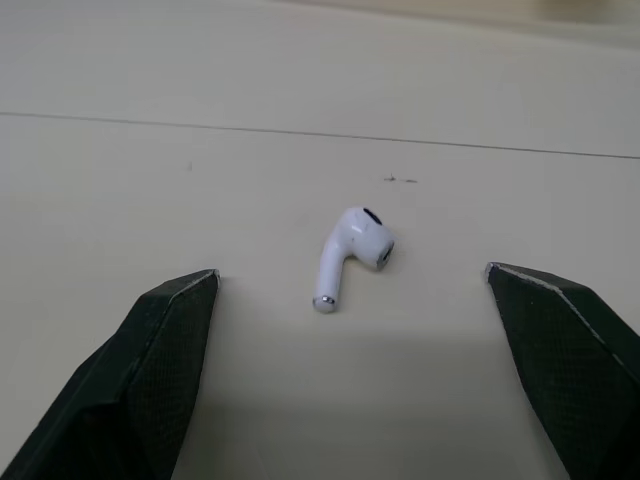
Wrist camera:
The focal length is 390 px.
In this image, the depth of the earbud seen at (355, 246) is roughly 105mm.
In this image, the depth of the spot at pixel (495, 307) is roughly 100mm.
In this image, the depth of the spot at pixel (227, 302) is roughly 101mm.
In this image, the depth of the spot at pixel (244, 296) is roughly 102mm.
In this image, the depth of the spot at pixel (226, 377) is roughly 89mm.
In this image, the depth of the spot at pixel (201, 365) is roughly 87mm.
